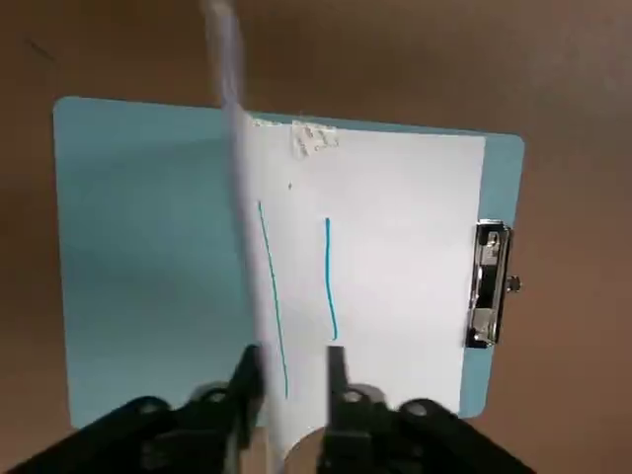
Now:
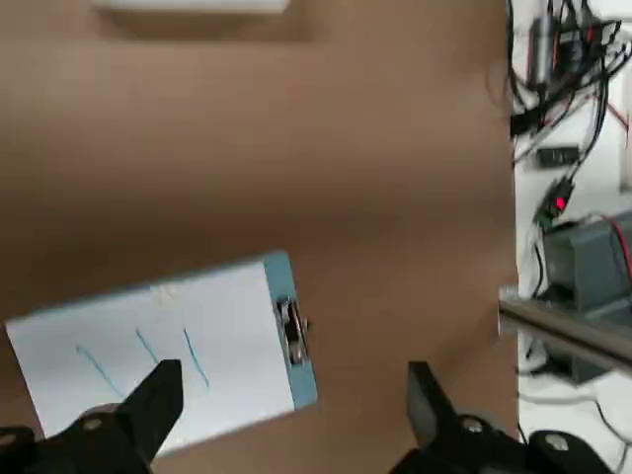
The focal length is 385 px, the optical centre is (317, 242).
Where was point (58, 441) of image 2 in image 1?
on the gripper
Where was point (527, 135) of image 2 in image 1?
out of view
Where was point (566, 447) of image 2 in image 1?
on the gripper
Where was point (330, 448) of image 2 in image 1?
out of view
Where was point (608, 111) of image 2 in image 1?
out of view
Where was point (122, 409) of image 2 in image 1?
on the gripper
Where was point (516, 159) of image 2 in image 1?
out of view
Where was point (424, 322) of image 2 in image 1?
out of view
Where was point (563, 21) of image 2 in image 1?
out of view
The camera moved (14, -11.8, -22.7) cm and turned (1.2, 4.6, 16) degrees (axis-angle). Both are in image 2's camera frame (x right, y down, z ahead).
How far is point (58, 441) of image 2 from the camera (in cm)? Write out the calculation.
Same point in image 1: it moves with the camera, so can't triangulate
Depth ≈ 9.4 cm
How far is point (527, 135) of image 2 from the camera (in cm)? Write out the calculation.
Same point in image 1: out of view, so can't triangulate
Depth ≈ 59.7 cm
